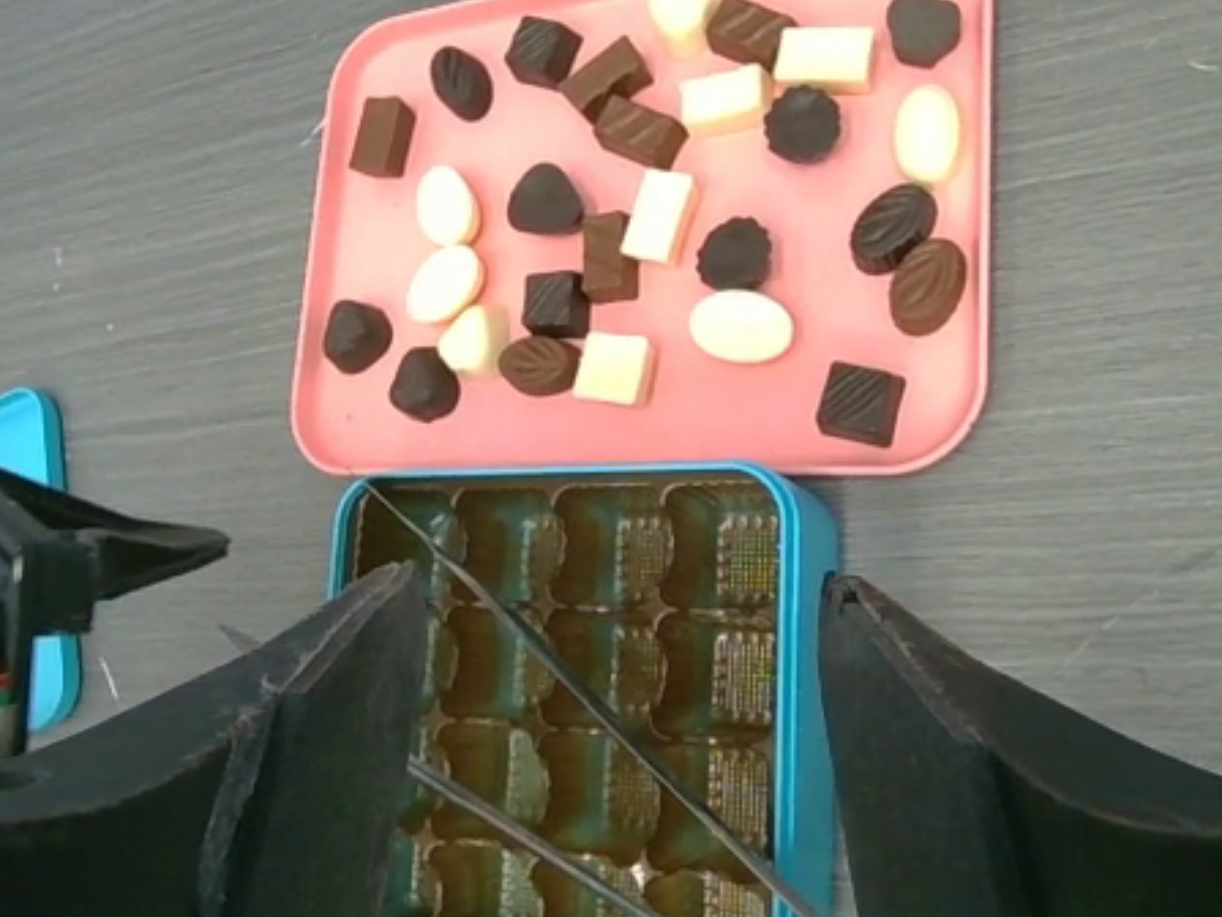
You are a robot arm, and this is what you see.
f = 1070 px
[INFO] estimated width of the chocolate at x=863, y=397 (cm): 2.7
[INFO] camera-to-chocolate at x=863, y=397 distance (cm): 38.1
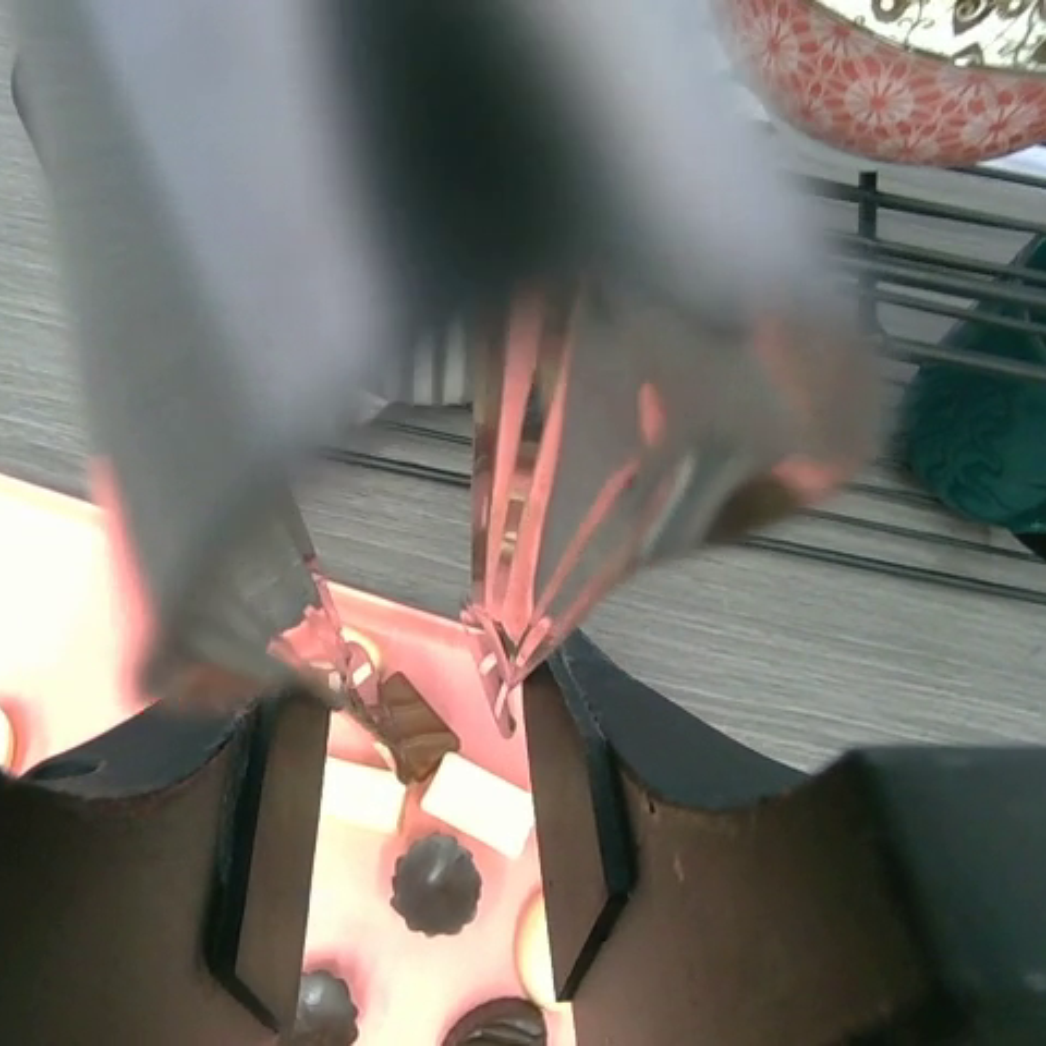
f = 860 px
[INFO] camera-to-chocolate at x=436, y=883 distance (cm): 26.8
